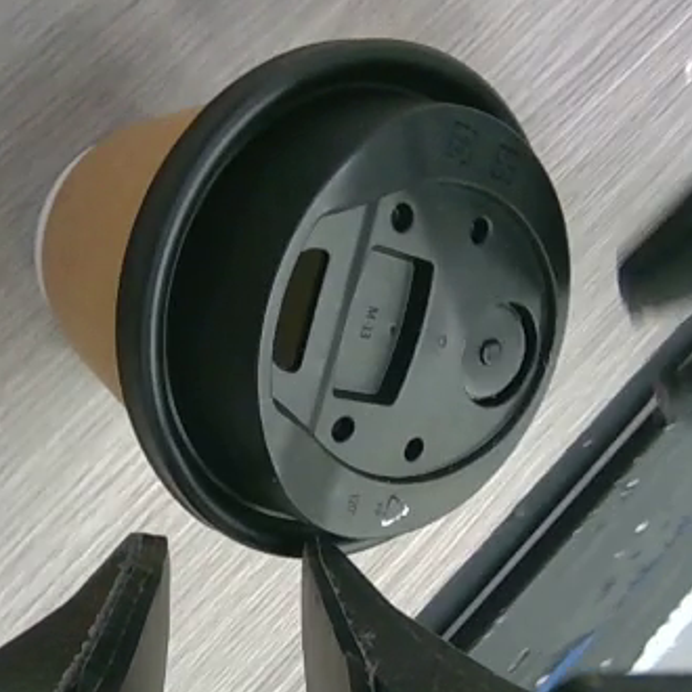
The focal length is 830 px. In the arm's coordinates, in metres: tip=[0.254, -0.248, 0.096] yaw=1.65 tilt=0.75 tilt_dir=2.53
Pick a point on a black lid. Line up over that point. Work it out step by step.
Black lid: pixel (347, 265)
Going straight down, the gripper lands at: (69, 433)
Error right in the picture ≈ 0.008 m
Error up in the picture ≈ 0.053 m
Picture right, in the arm's axes = (cos(yaw), sin(yaw)) = (cos(1.65), sin(1.65)) = (-0.079, 0.997)
Picture up, in the arm's axes = (-sin(yaw), cos(yaw)) = (-0.997, -0.079)
Move = error right · picture right + error up · picture up = 0.008 · (-0.079, 0.997) + 0.053 · (-0.997, -0.079) = (-0.053, 0.004) m
Target = tip + move = (0.254, -0.248) + (-0.053, 0.004) = (0.201, -0.244) m
Distance to move = √((-0.053)² + 0.004²) = 0.053 m
Lined up already (within 0.02 m)? 0.053 ≥ 0.02, so no
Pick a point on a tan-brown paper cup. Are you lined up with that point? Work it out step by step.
Tan-brown paper cup: pixel (95, 198)
Going straight down, the gripper lands at: (69, 433)
Error right in the picture ≈ -0.003 m
Error up in the picture ≈ 0.060 m
Picture right, in the arm's axes = (cos(yaw), sin(yaw)) = (cos(1.65), sin(1.65)) = (-0.079, 0.997)
Picture up, in the arm's axes = (-sin(yaw), cos(yaw)) = (-0.997, -0.079)
Move = error right · picture right + error up · picture up = -0.003 · (-0.079, 0.997) + 0.060 · (-0.997, -0.079) = (-0.060, -0.008) m
Target = tip + move = (0.254, -0.248) + (-0.060, -0.008) = (0.194, -0.256) m
Distance to move = √((-0.060)² + (-0.008)²) = 0.061 m
Lined up (within 0.02 m)? 0.061 ≥ 0.02, so no
